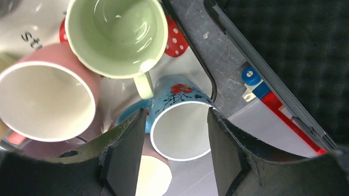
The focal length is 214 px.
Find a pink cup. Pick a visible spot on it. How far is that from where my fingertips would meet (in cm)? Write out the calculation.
Where the fingertips would meet: at (176, 112), depth ≈ 15.0 cm
Pink cup: at (43, 100), depth ≈ 22.9 cm
Forward = object depth - fingertip depth = 22.9 - 15.0 = 7.9 cm
Right of the fingertips ≈ -14.4 cm
Down from the fingertips ≈ -0.4 cm
Total distance = √(forward² + right² + down²) = √(7.9² + (-14.4)² + (-0.4)²) = 16.4 cm
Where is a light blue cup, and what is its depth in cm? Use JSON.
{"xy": [180, 132], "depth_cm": 26.8}
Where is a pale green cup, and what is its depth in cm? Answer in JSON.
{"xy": [116, 28], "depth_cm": 26.5}
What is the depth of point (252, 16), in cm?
22.3
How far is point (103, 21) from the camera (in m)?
0.26
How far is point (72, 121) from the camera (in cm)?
22.0
